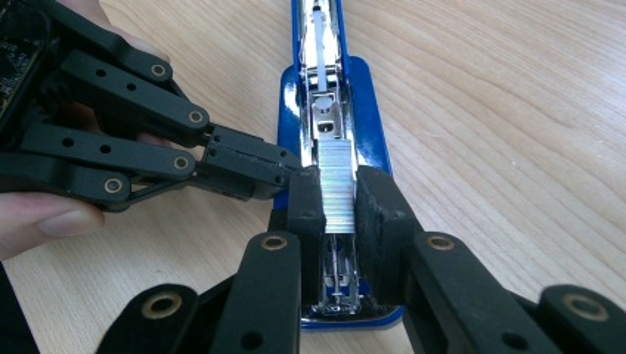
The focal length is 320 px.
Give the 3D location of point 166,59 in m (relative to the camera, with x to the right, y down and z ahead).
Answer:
(-0.057, -0.046, 0.124)

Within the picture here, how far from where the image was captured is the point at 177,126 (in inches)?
4.66

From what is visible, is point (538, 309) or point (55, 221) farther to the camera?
point (55, 221)

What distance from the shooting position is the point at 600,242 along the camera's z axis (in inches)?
5.25

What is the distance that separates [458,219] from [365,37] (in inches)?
4.61

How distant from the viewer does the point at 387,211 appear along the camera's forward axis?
0.239ft

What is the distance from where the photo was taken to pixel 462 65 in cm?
17.5

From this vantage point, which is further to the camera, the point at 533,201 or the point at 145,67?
the point at 533,201

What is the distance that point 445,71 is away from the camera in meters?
0.17

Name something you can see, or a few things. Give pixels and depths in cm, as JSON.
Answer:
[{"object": "open stapler", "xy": [369, 126], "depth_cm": 15.6}, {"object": "staples", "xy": [337, 183], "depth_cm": 9.5}]

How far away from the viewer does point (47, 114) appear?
102 millimetres

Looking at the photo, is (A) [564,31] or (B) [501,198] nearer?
(B) [501,198]

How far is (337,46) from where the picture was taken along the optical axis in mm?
149

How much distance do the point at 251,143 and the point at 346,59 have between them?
0.195ft

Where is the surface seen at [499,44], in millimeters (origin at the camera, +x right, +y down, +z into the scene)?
(104, -73, 176)

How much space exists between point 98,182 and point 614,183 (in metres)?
0.20

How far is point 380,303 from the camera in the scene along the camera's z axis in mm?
78

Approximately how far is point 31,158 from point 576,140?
0.21 meters
